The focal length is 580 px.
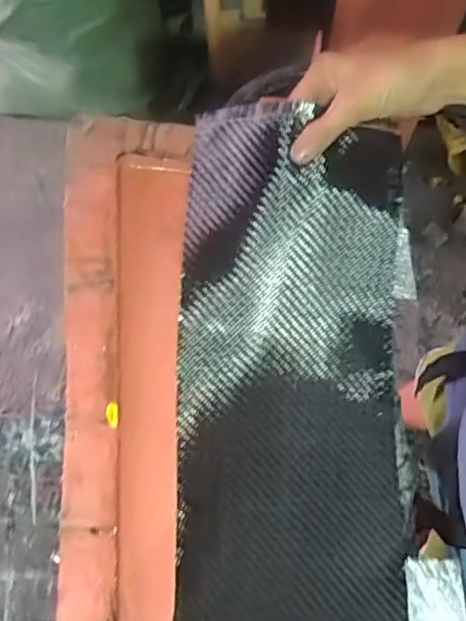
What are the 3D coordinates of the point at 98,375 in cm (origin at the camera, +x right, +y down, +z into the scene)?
(-10.7, 5.1, 46.4)

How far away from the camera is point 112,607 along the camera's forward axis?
1.398 feet

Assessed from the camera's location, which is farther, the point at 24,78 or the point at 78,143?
the point at 24,78

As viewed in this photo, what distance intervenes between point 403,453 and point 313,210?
23.2 cm

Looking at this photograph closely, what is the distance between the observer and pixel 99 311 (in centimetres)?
47.9

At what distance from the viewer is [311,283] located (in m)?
0.482

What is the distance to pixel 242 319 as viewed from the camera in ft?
1.547

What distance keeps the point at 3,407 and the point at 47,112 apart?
708mm

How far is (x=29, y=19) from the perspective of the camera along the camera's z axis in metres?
1.085

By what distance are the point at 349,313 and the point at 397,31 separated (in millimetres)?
533

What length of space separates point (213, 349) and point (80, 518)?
160mm

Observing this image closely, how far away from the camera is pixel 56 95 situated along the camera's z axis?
1.298m

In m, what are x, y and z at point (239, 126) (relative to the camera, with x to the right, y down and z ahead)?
(0.005, -0.145, 0.447)

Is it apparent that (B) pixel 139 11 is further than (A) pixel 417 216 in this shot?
No

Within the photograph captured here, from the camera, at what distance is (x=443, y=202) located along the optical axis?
1.398 metres

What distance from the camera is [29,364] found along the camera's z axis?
1336mm

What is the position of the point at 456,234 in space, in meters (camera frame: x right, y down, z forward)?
(0.532, -0.182, 1.388)

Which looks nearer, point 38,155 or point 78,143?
point 78,143

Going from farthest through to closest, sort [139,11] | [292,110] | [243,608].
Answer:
[139,11] → [243,608] → [292,110]

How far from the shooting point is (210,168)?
465mm

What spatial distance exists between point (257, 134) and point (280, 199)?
54 millimetres

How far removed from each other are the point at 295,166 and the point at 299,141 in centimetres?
2.0

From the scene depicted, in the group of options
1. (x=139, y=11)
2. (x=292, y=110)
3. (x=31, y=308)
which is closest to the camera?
(x=292, y=110)
